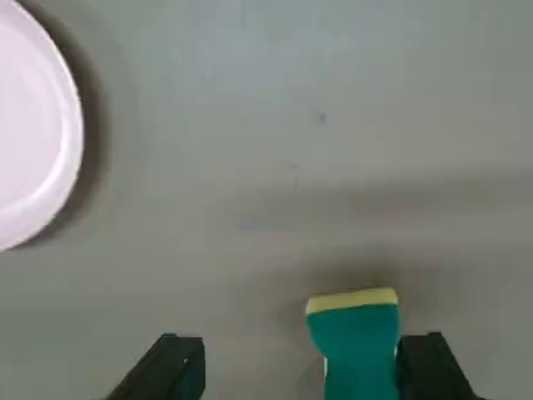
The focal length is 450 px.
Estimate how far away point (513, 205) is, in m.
0.336
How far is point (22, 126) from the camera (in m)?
0.328
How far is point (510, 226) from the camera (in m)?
0.339
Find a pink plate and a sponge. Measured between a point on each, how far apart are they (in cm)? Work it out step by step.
Pink plate: at (19, 118), depth ≈ 32.7 cm
Sponge: at (353, 325), depth ≈ 32.7 cm
Offset across the image ≈ 28.8 cm
Depth offset = 32.7 − 32.7 = 0.0 cm
Total distance = √(offset across the image² + depth offset²) = √(28.8² + 0.0²) = 28.8 cm
